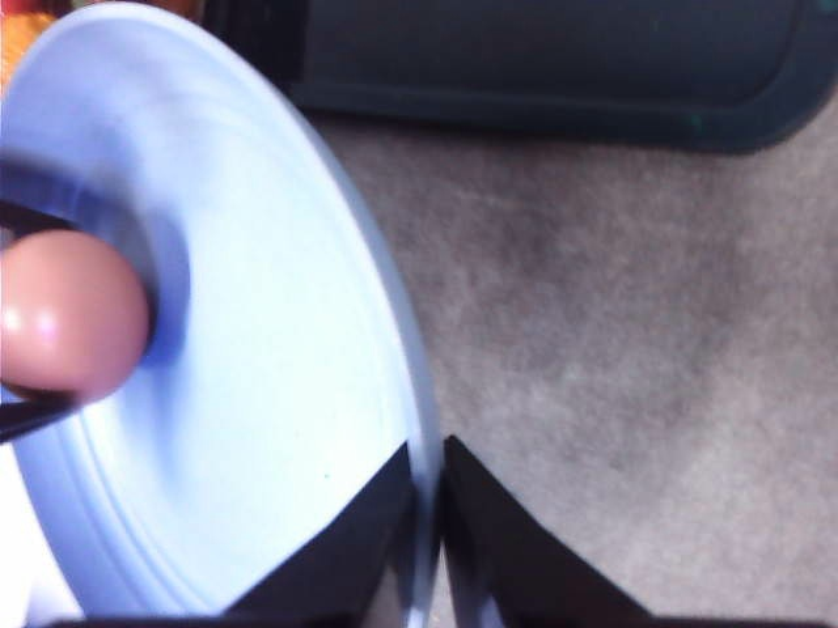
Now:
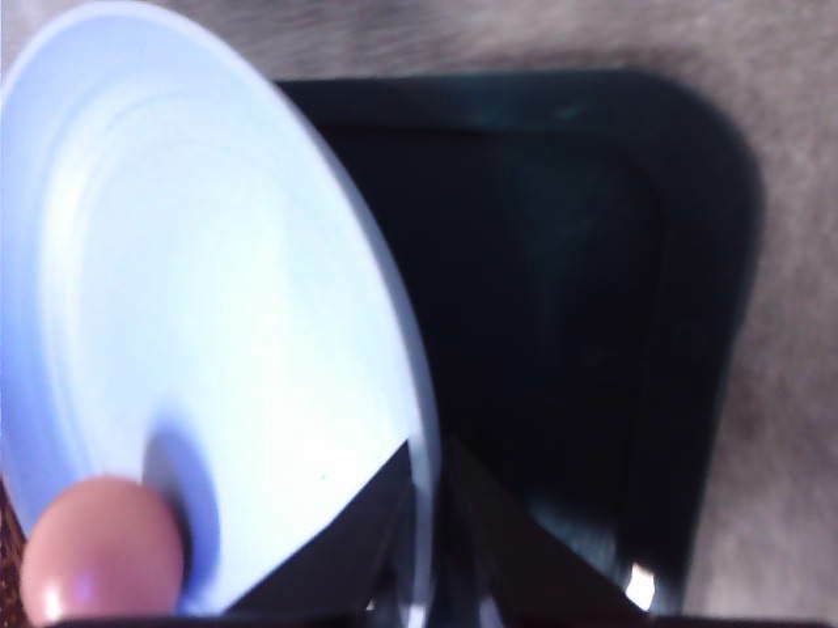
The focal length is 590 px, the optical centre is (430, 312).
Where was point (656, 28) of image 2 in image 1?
out of view
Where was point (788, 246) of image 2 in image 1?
out of view
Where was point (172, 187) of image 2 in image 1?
out of view
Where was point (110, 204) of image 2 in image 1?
out of view
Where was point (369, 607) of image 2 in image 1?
on the gripper
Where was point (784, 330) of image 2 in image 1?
out of view
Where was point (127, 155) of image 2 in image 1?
out of view
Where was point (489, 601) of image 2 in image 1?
on the gripper
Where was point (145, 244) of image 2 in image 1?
out of view
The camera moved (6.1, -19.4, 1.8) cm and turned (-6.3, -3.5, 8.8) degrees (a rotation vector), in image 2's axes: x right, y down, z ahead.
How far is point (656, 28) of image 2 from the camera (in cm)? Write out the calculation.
In image 1: out of view, so can't triangulate
Depth by eye ≈ 9.5 cm
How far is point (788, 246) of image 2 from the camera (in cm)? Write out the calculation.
In image 1: out of view, so can't triangulate
Depth by eye ≈ 9.0 cm
